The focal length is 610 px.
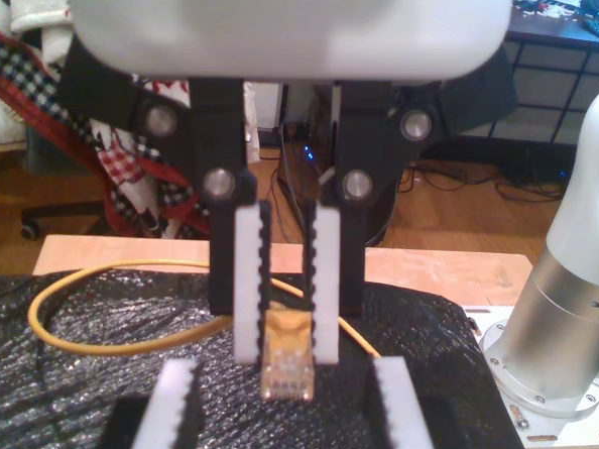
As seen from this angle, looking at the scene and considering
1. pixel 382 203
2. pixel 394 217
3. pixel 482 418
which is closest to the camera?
pixel 482 418

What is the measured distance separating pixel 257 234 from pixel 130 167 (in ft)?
3.500

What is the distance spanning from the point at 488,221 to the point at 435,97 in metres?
2.148

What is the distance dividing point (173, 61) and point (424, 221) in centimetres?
207.5

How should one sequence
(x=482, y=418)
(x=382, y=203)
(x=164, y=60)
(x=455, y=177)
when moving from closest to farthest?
(x=164, y=60), (x=482, y=418), (x=382, y=203), (x=455, y=177)

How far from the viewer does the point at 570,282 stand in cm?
54.4

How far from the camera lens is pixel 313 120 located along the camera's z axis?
2.021m

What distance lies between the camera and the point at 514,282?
0.776 metres

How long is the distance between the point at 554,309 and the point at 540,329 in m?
0.030

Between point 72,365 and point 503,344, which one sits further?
point 503,344

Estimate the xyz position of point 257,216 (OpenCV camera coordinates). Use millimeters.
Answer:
(-10, -2, 141)

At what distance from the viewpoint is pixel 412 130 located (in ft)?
0.457

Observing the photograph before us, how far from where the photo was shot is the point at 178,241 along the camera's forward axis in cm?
73.2

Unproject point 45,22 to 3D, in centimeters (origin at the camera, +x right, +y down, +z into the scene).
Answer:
(-39.7, -31.5, 97.3)

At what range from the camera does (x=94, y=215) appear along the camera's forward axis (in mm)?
1885

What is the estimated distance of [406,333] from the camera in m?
0.567

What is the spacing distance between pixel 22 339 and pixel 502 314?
1.656ft

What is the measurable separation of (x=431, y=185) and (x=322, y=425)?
2276 millimetres

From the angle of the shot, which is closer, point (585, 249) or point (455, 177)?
point (585, 249)

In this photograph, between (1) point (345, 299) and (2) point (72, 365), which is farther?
(2) point (72, 365)

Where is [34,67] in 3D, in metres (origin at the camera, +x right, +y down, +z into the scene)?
(-0.448, -0.266, 1.051)

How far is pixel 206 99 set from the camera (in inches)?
5.20

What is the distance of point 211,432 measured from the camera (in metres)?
0.453
